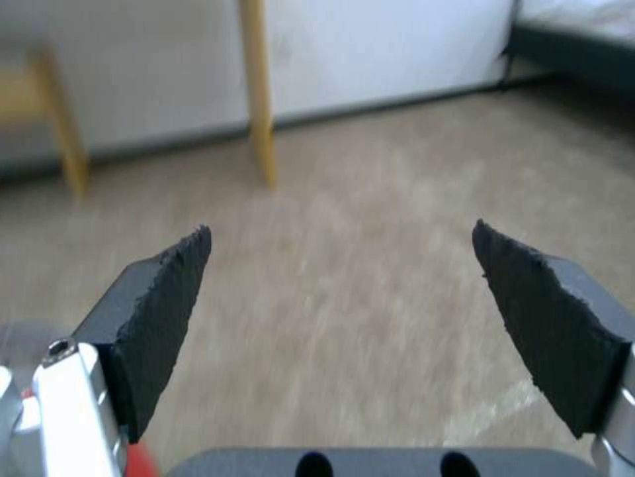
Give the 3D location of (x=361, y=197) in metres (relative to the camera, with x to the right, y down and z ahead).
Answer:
(0.166, -0.107, 1.275)

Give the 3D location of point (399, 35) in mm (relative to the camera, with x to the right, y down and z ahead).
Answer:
(427, -786, 1717)

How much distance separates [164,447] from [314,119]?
1385mm

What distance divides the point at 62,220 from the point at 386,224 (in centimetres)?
119.9

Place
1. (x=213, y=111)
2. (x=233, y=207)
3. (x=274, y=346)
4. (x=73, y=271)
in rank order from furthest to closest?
(x=213, y=111)
(x=233, y=207)
(x=73, y=271)
(x=274, y=346)

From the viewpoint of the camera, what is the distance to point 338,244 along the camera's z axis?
108.0 cm

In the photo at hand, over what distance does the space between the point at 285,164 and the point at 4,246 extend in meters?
1.03

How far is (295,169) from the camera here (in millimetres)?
1445

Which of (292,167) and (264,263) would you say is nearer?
(264,263)

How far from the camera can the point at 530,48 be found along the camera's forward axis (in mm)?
1847

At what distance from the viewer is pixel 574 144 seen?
1.53 meters

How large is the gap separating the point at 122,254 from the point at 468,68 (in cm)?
195.1

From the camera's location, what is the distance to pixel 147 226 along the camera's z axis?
1.17m

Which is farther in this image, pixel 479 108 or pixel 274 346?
pixel 479 108

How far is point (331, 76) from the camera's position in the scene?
168.3 cm

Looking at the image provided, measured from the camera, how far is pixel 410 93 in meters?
1.88

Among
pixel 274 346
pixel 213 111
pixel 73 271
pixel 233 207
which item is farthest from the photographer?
pixel 213 111

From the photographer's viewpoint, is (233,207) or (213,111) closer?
(233,207)

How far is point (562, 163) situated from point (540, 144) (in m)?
0.15

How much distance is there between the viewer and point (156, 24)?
53.48 inches

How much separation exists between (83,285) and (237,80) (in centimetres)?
94.4

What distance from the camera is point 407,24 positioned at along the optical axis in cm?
170.6

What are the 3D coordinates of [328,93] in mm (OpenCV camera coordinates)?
(48, -556, 1713)
